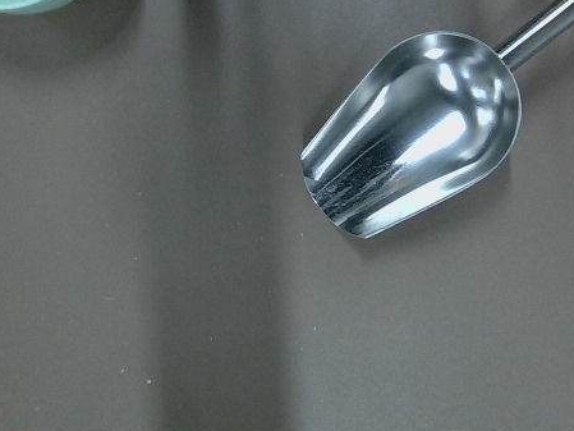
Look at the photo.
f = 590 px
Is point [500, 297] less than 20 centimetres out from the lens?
nope
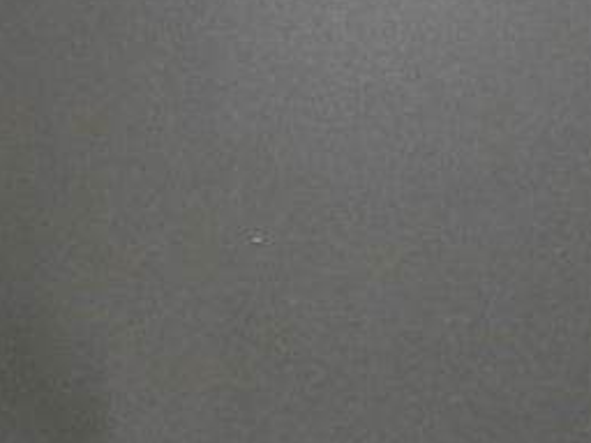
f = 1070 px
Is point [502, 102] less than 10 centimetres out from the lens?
nope
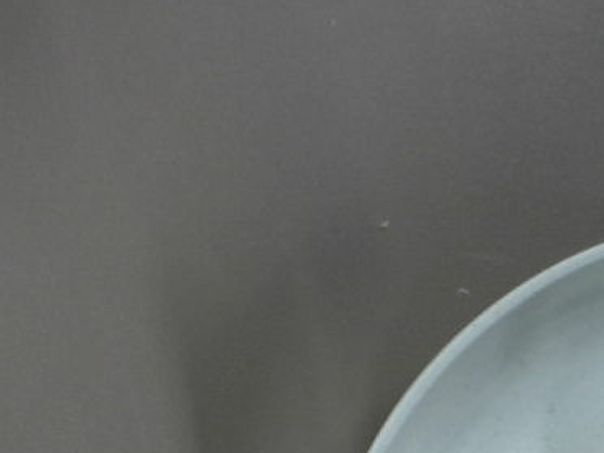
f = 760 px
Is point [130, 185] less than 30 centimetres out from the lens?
yep
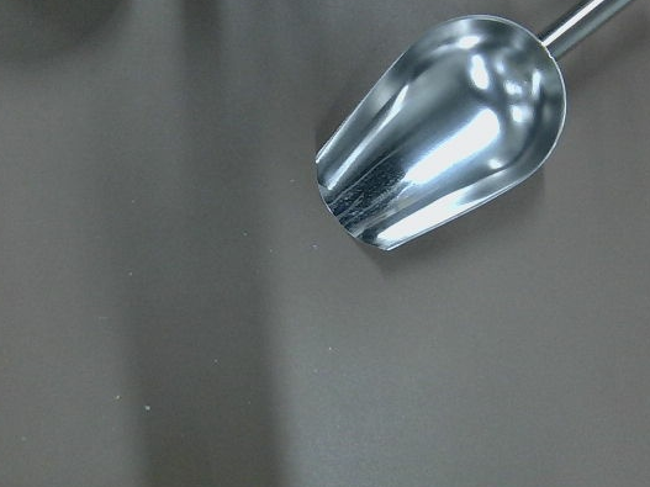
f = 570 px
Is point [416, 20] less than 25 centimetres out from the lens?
nope
